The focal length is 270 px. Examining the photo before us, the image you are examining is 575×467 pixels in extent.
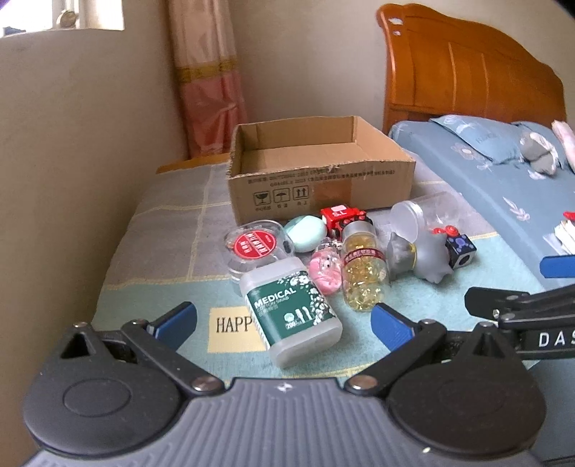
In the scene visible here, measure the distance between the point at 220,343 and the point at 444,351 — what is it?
7.84 inches

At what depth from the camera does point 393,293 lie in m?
0.26

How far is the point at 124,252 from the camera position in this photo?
0.33 metres

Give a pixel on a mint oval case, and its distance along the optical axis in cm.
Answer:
(306,234), 31.3 cm

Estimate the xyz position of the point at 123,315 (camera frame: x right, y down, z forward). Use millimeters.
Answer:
(-181, 84, 253)

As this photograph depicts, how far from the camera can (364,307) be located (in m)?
0.25

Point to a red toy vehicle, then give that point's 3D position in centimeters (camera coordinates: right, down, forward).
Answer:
(341, 215), at (7.0, -3.1, 32.4)

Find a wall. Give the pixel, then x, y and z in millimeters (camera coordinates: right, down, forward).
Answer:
[72,161], at (-331, -123, 305)

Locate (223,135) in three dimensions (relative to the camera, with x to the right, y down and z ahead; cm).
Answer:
(-22.8, -39.4, 92.9)

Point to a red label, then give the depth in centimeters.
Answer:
(253, 246), 27.3 centimeters

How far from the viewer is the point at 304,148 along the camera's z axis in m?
0.53

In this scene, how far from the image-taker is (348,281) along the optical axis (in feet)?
0.81

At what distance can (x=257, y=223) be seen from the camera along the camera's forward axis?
344 millimetres

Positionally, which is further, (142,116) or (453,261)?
(142,116)

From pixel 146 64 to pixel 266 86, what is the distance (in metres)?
0.69

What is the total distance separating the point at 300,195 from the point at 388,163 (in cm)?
12.4

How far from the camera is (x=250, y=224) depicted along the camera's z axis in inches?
13.61

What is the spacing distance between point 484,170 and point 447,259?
75.0 cm

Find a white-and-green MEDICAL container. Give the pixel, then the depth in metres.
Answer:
(291, 312), 0.208 metres

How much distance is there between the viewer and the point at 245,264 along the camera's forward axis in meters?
0.26

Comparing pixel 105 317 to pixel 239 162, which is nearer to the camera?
pixel 105 317

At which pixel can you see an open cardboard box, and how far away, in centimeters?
(319, 168), 31.5 centimeters
